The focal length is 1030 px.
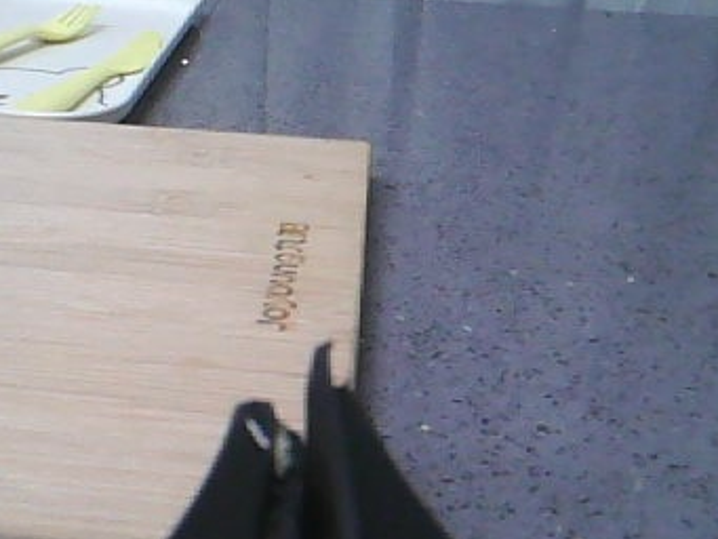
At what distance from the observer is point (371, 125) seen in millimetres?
495

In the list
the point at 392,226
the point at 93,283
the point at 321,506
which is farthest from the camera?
the point at 392,226

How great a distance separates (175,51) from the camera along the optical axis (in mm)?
587

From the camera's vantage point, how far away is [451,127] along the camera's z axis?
19.82 inches

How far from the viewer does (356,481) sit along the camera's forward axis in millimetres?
94

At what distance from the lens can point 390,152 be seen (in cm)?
46.5

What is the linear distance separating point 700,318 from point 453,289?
0.079 m

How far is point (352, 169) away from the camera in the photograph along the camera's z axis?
0.396 m

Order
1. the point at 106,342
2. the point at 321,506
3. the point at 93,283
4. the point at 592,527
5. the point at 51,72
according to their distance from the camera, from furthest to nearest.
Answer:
the point at 51,72 → the point at 93,283 → the point at 106,342 → the point at 592,527 → the point at 321,506

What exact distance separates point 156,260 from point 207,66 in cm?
26.9

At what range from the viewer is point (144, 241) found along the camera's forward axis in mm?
330

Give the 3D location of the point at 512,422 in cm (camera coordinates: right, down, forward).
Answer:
(4.1, 4.1, 28.9)

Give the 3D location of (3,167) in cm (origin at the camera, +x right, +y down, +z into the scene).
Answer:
(-13.2, -3.8, 37.5)

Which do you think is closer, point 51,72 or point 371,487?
point 371,487

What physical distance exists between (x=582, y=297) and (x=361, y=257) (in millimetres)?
79

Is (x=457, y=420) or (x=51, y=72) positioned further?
(x=51, y=72)

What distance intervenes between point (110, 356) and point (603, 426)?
134 millimetres

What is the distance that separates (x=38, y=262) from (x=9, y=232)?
0.078 feet

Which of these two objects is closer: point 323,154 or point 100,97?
point 323,154

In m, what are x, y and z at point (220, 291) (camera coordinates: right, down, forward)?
(-0.041, 0.007, 0.305)

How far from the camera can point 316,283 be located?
1.034 ft

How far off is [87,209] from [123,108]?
12.1cm

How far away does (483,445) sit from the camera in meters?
0.280
